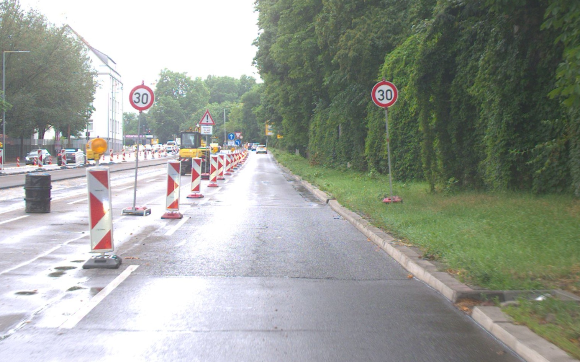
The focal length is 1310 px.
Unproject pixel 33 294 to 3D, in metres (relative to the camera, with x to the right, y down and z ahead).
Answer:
(-2.64, 1.16, 13.47)

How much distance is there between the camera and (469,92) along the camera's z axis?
108ft

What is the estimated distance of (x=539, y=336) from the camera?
1006 cm

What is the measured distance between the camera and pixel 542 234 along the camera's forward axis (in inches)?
710

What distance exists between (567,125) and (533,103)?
96 cm

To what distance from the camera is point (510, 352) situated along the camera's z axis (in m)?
9.89

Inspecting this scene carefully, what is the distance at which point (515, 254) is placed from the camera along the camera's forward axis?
1564 centimetres

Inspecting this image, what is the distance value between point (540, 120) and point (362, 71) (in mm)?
24109

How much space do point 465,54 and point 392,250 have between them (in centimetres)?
1428

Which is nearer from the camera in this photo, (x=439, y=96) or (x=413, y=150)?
(x=439, y=96)

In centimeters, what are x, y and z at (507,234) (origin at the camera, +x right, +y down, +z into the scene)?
(319, 78, 1930)

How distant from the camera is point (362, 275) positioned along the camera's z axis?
1627cm

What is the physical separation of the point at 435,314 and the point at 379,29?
39588 millimetres

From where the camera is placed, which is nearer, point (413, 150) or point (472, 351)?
point (472, 351)

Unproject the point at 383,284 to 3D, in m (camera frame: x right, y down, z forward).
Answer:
(1.06, 1.17, 14.97)

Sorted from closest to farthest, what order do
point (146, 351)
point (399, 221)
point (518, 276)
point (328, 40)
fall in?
1. point (146, 351)
2. point (518, 276)
3. point (399, 221)
4. point (328, 40)

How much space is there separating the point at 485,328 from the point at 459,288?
2.38 m

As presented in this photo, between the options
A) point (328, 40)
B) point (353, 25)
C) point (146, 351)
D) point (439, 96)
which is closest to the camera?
point (146, 351)

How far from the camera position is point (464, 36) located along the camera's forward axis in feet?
110

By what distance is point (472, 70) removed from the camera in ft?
108

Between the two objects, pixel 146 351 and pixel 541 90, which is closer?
pixel 146 351

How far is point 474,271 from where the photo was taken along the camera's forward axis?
46.4 feet

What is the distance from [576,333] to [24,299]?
567 centimetres
